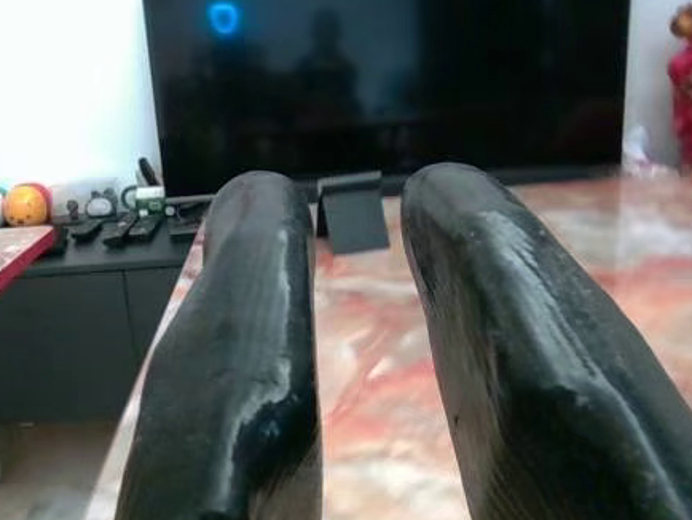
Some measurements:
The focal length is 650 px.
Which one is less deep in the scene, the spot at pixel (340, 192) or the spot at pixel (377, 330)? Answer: spot at pixel (377, 330)
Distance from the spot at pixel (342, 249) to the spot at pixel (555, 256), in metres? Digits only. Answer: 0.625
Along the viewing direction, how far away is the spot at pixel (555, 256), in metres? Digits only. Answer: 0.074
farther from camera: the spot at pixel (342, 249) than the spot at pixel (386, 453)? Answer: yes
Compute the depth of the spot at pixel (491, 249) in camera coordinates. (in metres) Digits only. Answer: 0.073
